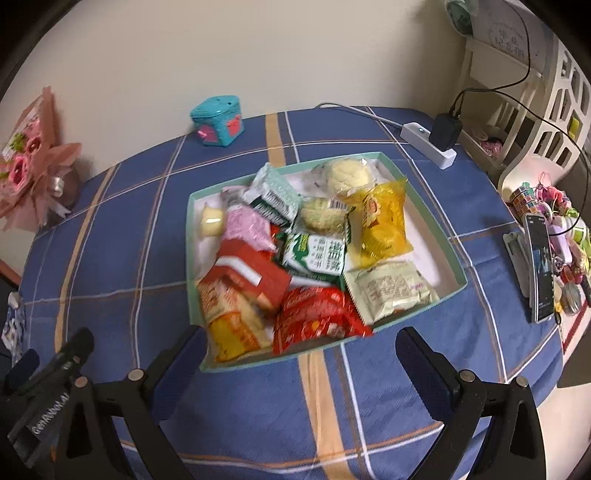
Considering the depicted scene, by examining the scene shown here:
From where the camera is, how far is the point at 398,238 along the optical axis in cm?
22.3

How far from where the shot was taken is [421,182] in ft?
1.03

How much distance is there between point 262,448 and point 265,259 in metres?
0.19

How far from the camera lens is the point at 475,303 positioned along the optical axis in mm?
218

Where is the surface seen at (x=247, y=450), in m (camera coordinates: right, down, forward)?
(-0.051, 0.187, 0.160)

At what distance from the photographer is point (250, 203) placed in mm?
226

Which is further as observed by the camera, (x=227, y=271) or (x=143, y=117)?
(x=143, y=117)

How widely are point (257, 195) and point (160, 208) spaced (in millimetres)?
208

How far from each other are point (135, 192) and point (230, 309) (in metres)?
0.34

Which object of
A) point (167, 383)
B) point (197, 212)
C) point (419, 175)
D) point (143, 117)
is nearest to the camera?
point (167, 383)

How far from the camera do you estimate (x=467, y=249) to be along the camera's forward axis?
255 millimetres

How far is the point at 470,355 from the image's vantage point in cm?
18.9

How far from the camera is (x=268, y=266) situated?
21.1 cm

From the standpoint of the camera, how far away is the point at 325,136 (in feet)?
1.23

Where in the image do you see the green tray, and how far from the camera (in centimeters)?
[428, 218], 25.3 centimeters

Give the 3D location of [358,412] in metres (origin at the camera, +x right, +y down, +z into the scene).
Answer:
(0.057, 0.148, 0.177)

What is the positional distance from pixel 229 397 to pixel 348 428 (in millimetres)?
121

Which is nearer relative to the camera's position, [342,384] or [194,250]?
[342,384]
